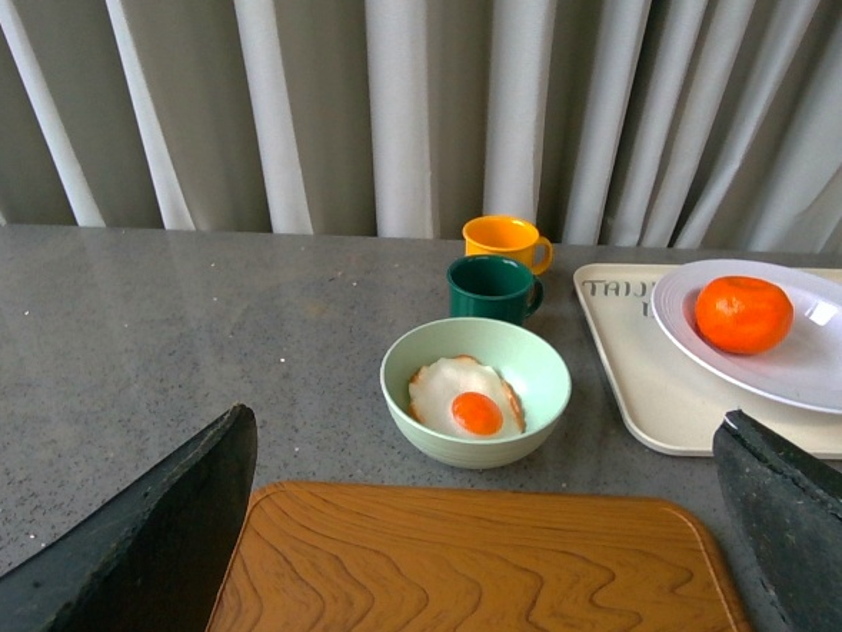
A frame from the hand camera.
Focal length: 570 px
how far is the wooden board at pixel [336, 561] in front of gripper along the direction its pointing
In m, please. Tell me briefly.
Roughly 0.129m.
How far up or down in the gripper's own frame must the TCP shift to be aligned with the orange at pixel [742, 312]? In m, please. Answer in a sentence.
Move the gripper 0.171m down.
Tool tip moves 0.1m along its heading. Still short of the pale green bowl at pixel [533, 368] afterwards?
Yes.
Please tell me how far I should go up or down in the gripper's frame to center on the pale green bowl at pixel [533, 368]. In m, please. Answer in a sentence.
You'd move 0.187m down.
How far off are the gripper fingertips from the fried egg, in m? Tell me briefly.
Something like 0.317m.
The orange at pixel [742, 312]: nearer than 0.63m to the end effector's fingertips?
Yes.
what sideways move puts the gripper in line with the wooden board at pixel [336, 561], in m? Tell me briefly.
From here, 0.061m to the left.
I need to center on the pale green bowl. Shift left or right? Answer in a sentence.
The answer is right.
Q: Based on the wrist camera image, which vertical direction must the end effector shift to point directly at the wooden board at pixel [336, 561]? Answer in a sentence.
It's down.
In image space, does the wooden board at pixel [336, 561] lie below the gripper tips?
Yes.
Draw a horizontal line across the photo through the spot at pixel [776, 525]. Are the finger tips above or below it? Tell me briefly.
The finger tips appear above the spot at pixel [776, 525] in the photo.
